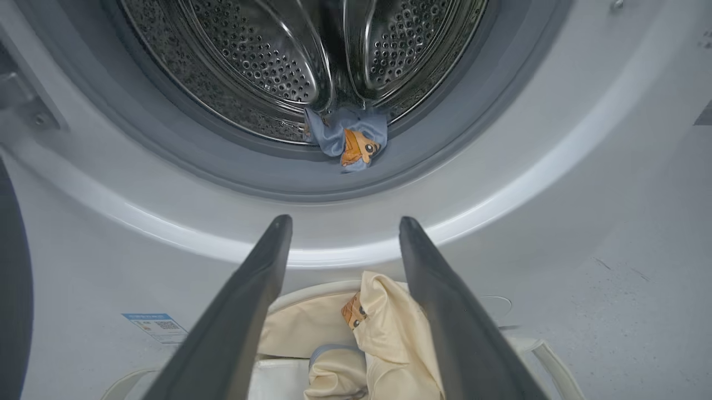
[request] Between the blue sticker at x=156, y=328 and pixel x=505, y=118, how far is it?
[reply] 49.8 centimeters.
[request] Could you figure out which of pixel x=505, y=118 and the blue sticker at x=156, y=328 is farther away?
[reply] The blue sticker at x=156, y=328.
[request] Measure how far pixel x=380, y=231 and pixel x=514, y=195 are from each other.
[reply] 12.8 centimeters.
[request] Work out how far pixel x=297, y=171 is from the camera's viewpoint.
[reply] 24.6 centimeters.
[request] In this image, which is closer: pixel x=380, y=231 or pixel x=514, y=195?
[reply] Pixel x=514, y=195.
